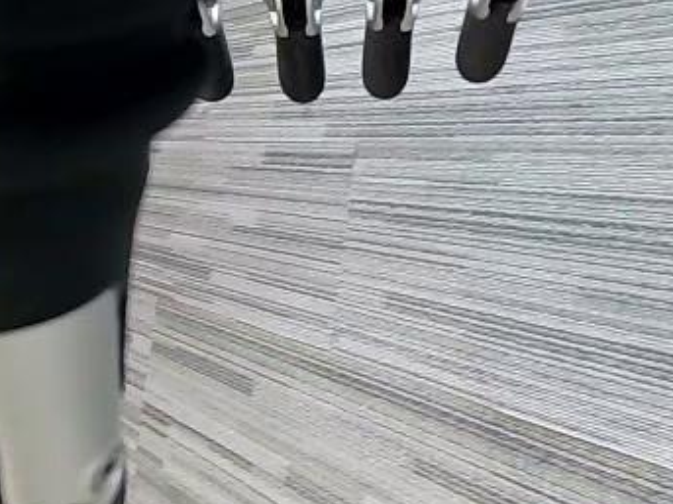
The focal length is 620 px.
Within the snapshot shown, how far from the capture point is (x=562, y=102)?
625 mm

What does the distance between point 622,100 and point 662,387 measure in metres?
0.26

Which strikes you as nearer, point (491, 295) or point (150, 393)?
point (491, 295)

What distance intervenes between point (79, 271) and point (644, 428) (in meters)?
0.61

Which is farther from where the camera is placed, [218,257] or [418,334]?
[218,257]

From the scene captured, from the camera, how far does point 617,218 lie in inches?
23.40

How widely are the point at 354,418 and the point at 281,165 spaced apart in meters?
0.35

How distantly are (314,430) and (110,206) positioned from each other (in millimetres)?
780

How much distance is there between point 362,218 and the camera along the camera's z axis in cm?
77.0

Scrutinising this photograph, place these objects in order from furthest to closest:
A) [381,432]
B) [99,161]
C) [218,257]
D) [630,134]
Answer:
[218,257] → [381,432] → [630,134] → [99,161]

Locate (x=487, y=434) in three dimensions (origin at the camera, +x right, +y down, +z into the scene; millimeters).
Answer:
(153, 186, 663)

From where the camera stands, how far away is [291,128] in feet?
2.78

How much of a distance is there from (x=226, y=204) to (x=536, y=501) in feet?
1.82

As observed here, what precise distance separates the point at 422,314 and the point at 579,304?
0.17 metres

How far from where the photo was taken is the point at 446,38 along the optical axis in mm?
705

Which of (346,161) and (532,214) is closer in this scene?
(532,214)

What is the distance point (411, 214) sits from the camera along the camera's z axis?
728 millimetres

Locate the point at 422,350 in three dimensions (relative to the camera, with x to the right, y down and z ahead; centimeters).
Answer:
(9.6, 11.0, 71.3)

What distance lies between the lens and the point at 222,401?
909 mm

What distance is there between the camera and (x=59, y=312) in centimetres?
5.9

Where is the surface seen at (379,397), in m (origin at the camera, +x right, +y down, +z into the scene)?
(0.050, 0.171, 0.746)

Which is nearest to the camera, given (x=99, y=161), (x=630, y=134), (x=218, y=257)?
(x=99, y=161)

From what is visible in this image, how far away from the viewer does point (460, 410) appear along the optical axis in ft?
2.24
